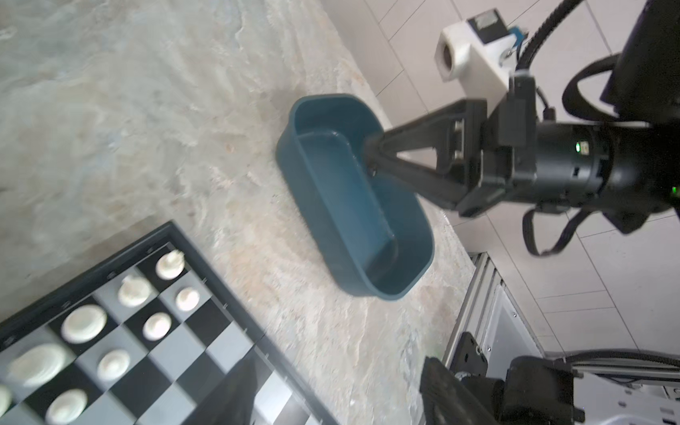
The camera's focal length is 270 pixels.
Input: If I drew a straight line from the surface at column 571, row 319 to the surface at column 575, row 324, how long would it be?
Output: About 0.014 meters
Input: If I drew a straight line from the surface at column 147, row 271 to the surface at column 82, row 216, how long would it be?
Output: About 0.067 meters
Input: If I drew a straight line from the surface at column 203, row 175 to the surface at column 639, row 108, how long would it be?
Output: About 0.344 meters
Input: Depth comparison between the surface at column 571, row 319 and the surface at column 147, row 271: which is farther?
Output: The surface at column 571, row 319
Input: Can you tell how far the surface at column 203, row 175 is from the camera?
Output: About 0.281 meters
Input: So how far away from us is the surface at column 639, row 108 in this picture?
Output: About 0.164 meters
